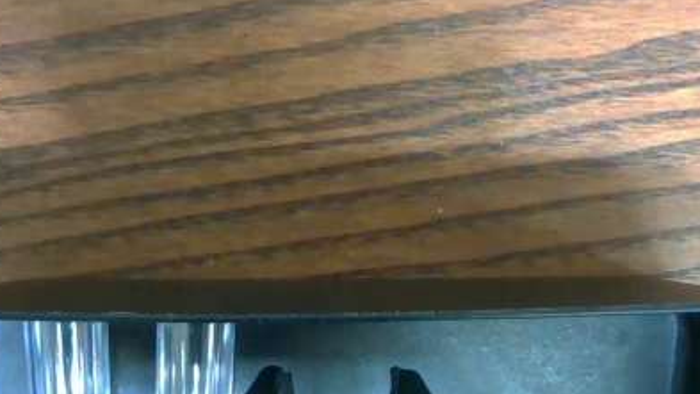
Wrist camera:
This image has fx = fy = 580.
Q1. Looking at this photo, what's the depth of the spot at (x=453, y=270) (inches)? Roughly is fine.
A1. 5 in

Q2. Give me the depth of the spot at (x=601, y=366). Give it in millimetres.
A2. 139 mm

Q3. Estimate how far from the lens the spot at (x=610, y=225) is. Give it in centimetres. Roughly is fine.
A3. 14 cm

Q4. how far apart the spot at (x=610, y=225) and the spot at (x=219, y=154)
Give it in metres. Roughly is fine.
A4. 0.09 m

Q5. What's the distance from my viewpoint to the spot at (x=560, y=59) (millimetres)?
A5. 132 mm

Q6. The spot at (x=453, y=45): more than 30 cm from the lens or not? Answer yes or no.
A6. no

